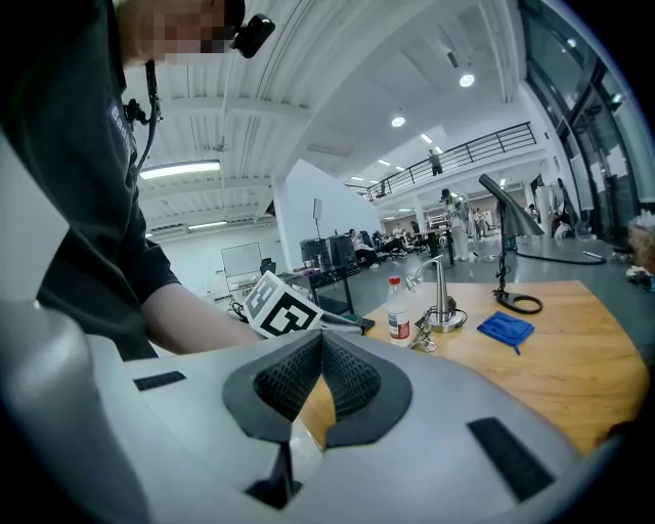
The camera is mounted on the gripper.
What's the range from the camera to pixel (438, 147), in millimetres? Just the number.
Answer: 3837
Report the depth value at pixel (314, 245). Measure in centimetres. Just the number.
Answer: 311.7
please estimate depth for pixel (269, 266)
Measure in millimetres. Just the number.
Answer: 3708
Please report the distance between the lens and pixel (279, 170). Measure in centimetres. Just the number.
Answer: 260.3
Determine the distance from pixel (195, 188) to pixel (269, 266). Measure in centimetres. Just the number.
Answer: 238.2
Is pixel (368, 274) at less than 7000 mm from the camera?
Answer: Yes
